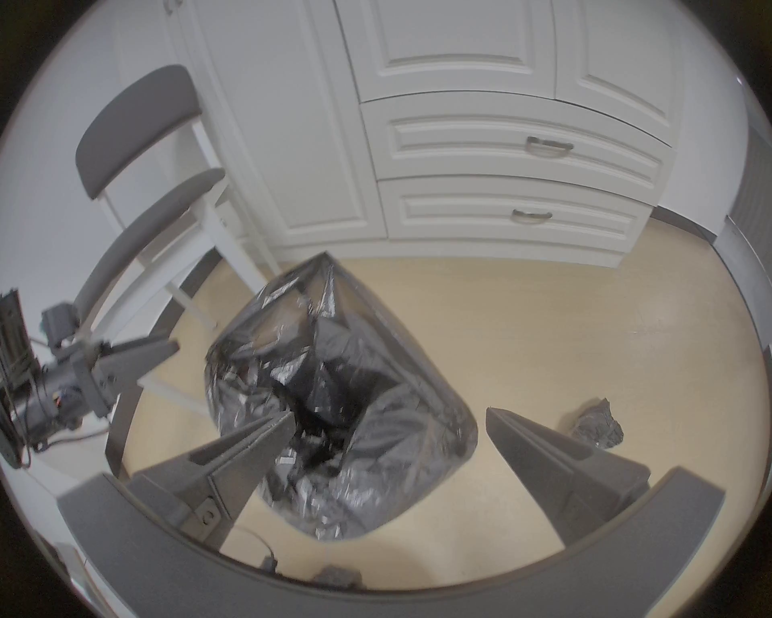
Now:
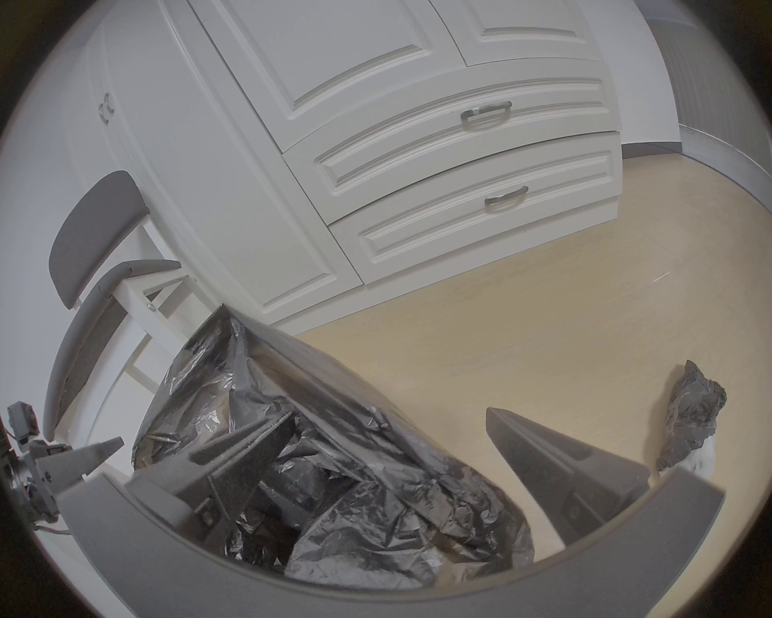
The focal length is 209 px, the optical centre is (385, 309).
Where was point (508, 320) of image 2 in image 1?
[491, 310]
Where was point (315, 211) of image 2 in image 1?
[371, 164]
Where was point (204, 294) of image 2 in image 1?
[238, 203]
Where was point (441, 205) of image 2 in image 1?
[478, 200]
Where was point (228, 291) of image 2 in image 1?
[259, 204]
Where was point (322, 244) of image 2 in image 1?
[366, 193]
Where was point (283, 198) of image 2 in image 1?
[346, 142]
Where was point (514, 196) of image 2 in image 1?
[538, 217]
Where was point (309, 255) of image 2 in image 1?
[350, 198]
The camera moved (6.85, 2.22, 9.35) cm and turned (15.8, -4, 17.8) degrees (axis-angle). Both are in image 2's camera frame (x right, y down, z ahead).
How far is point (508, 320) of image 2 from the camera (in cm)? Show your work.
In image 1: (491, 310)
Lens distortion: too large to triangulate
Estimated depth ≈ 37.2 cm
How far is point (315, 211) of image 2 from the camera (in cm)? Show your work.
In image 1: (371, 164)
Lens distortion: too large to triangulate
Estimated depth ≈ 42.0 cm
